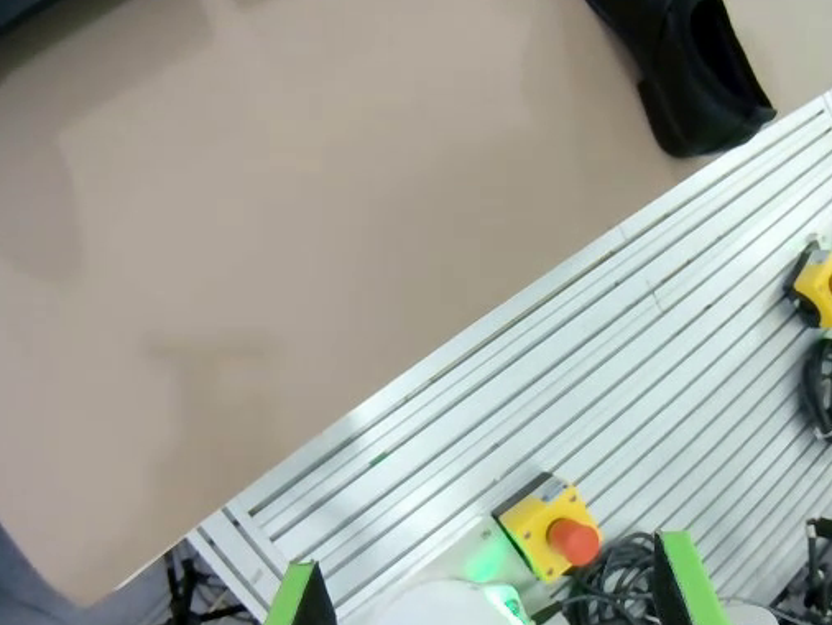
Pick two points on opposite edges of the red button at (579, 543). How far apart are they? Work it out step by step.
Physical size ≈ 4.9 cm
Edges: (554, 523), (595, 556)
Size in pixels = √((595 − 554)² + (556 − 523)²) = 53 px
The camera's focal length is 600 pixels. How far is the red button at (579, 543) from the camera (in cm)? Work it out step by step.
Depth = focal length × physical size / size in pixels = 600 × 4.9 / 53 = 55.5 cm
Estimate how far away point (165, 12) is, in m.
0.305
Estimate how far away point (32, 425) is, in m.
0.306
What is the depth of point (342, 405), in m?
0.389
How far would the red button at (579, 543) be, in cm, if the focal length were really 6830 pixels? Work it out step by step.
Depth = focal length × physical size / size in pixels = 6830 × 4.9 / 53 = 631.5 cm
